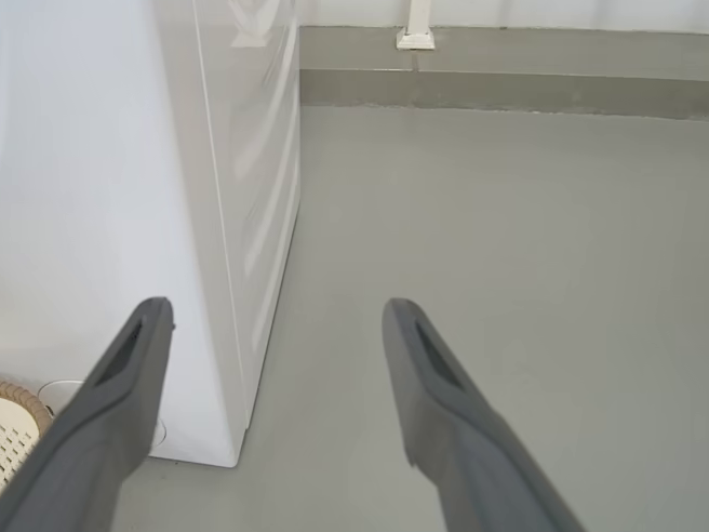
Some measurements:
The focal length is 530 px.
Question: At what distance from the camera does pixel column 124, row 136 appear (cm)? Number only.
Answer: 24.1

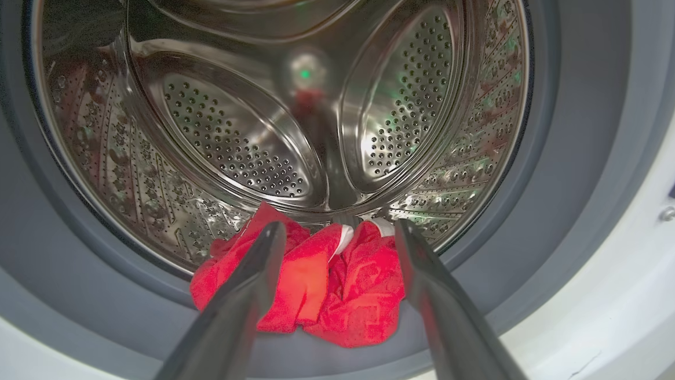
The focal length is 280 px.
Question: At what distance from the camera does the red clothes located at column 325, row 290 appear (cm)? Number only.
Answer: 22.4

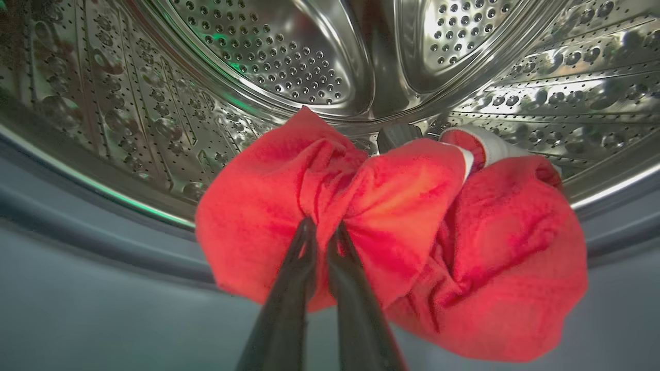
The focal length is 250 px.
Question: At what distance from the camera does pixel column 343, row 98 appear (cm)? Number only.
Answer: 37.5

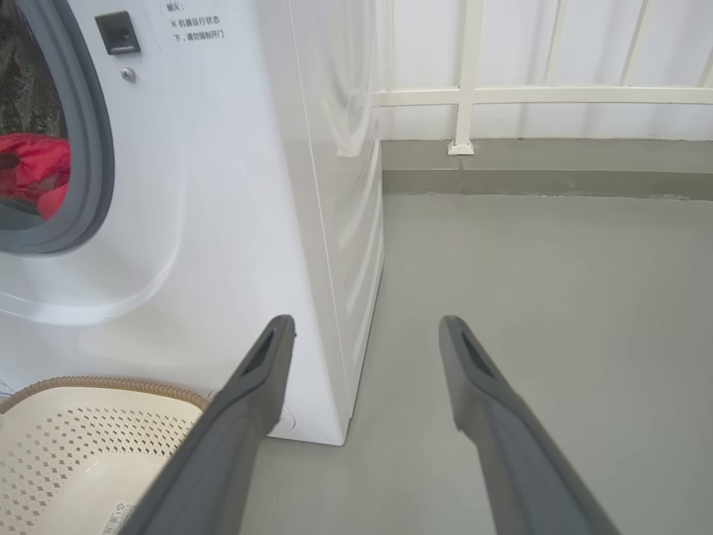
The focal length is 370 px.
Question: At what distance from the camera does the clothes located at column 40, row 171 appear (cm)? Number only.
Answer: 36.5

